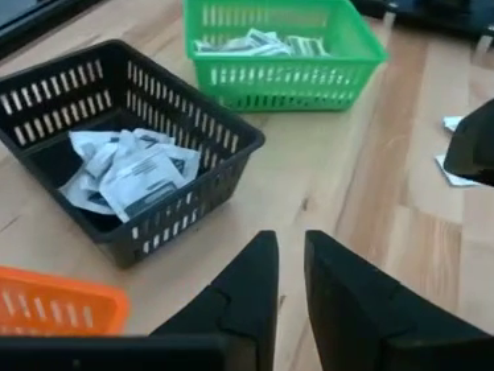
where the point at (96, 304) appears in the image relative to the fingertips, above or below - below
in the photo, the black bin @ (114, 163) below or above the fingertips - above
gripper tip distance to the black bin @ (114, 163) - 0.182 m
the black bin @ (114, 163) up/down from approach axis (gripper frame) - down: 0.025 m
